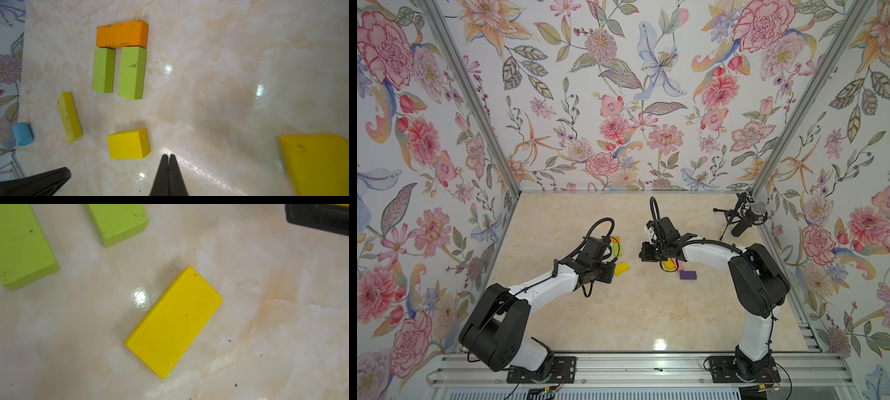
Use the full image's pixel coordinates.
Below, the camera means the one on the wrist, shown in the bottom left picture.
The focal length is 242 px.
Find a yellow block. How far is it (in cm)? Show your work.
Pixel: (173, 321)
Edge pixels: (142, 362), (206, 282)
Span in pixels = √((206 − 142)² + (362 − 282)²) = 102 px
Actual span ≈ 5.9 cm
Distance = focal length × actual span / span in pixels = 242 × 5.9 / 102 = 14.0 cm
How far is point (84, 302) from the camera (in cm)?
14.8
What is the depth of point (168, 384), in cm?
15.4
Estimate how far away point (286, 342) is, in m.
0.174
